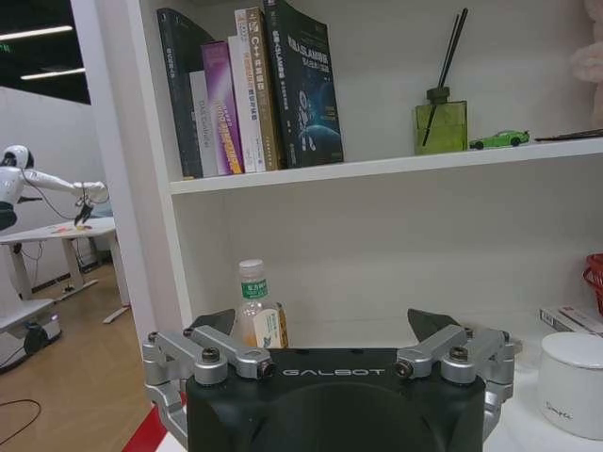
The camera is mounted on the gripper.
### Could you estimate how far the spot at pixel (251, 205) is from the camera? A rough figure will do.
30 in

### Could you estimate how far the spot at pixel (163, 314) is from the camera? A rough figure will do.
33 in

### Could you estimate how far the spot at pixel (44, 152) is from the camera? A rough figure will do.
163 in

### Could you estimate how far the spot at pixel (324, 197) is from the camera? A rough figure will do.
30 in

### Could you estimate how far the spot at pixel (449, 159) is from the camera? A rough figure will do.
18 in

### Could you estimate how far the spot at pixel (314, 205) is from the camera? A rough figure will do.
30 in

